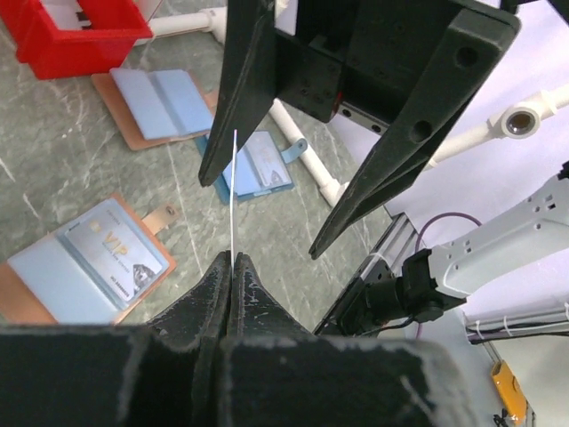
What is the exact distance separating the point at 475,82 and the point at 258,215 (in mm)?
412

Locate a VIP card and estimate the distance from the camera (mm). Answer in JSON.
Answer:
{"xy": [112, 258], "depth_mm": 357}

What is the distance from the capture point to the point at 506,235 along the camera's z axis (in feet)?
1.48

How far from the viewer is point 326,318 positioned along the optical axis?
0.56 meters

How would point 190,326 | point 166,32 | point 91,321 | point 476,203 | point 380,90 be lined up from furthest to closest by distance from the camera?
point 476,203 → point 166,32 → point 91,321 → point 380,90 → point 190,326

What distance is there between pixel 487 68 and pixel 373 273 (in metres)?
0.57

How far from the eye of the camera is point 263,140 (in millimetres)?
600

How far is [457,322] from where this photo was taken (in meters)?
0.85

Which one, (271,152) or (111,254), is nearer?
(111,254)

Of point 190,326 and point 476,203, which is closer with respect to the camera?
point 190,326

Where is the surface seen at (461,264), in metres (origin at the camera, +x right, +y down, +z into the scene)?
(0.220, 0.064, 0.497)

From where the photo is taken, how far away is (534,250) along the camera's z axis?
1.431 ft

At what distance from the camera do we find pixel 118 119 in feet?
1.41

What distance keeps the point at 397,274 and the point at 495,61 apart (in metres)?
0.65

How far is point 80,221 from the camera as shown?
1.152 feet

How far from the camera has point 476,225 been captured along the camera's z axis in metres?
0.81

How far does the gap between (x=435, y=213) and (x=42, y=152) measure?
735mm

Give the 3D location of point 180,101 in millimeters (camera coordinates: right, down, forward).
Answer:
(-140, -150, 507)
